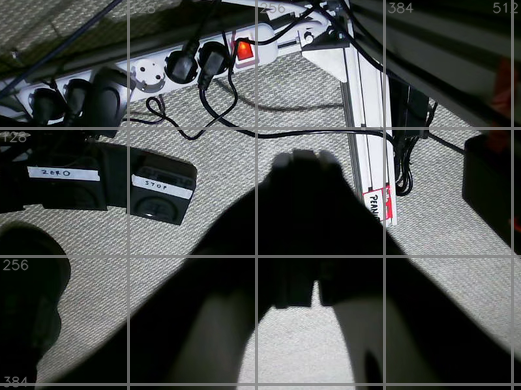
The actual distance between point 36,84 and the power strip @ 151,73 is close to 15.0 centimetres.
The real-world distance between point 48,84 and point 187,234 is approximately 34.4 centimetres.
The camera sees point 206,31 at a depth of 44.4 centimetres.
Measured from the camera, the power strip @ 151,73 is 47.1 centimetres away.
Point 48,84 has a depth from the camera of 48.6 centimetres.
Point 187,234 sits 71.3 centimetres from the camera.
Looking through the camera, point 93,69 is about 47.5 centimetres away.
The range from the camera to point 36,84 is 48.6 centimetres.
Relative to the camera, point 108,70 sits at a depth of 47.1 centimetres.
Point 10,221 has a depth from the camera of 70.0 centimetres.
